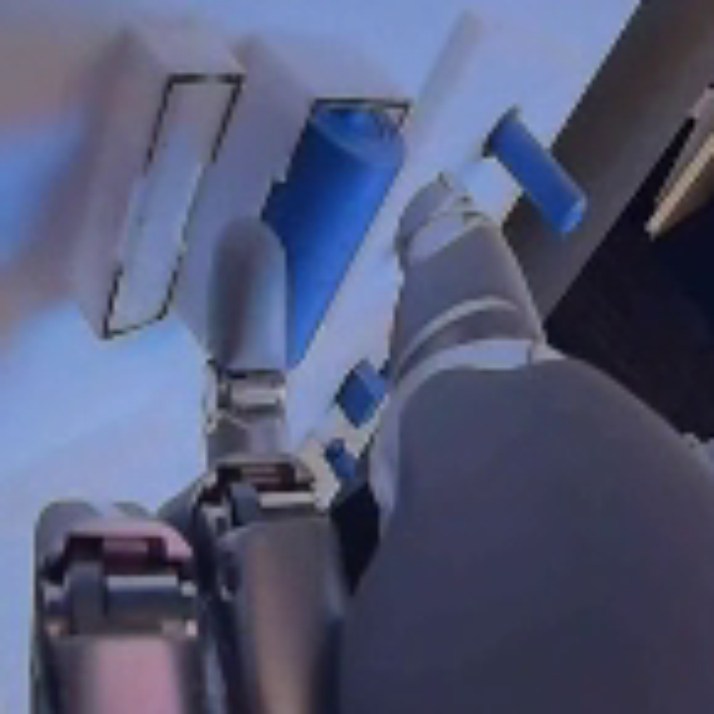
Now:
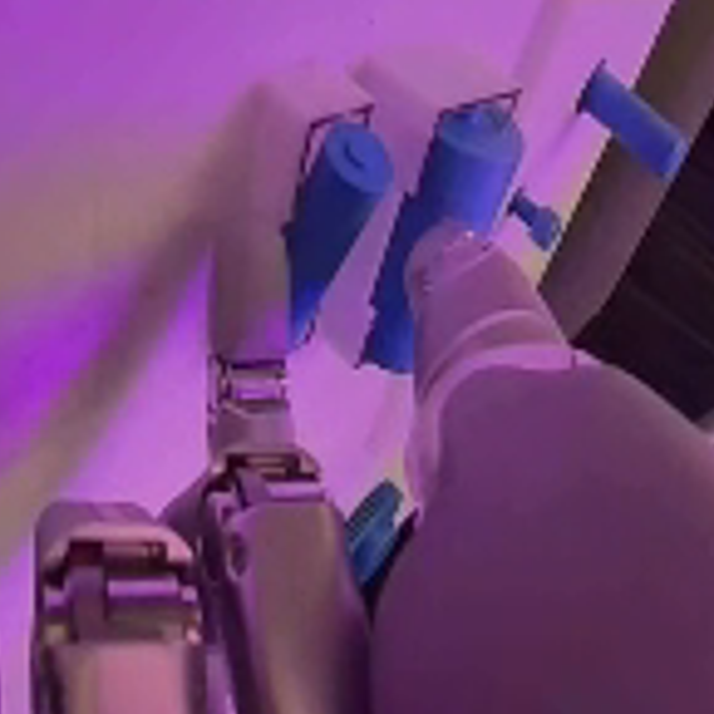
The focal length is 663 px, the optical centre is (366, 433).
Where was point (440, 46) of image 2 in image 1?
[335, 46]
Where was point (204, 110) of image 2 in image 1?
[66, 49]
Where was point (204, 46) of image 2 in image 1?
out of view
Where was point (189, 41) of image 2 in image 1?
out of view
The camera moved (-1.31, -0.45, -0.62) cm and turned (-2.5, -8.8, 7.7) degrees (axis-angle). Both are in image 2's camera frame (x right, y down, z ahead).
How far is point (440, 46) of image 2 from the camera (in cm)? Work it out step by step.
In image 1: (335, 46)
Lens distortion: too large to triangulate
Estimated depth ~ 14.9 cm
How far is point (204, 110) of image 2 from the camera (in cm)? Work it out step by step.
In image 1: (66, 49)
Lens distortion: too large to triangulate
Estimated depth ~ 10.7 cm
